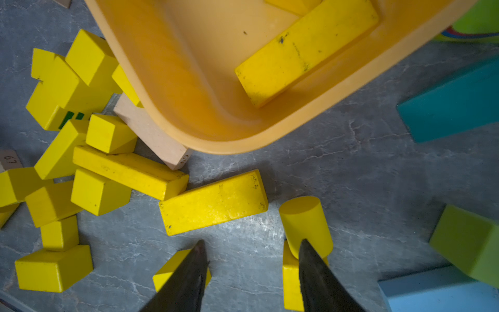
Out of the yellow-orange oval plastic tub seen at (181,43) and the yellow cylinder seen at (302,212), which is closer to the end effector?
the yellow cylinder

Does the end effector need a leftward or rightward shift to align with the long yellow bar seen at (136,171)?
left

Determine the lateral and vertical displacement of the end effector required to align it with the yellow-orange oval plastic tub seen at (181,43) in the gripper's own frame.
5.9 centimetres to the left / 9.8 centimetres up

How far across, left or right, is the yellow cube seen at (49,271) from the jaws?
18.8 centimetres to the left

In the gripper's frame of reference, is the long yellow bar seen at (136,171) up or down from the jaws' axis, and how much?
1.6 centimetres up

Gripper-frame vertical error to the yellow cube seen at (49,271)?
7.8 centimetres down

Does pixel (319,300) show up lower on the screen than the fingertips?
yes

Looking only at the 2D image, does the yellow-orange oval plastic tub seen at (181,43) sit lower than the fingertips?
no

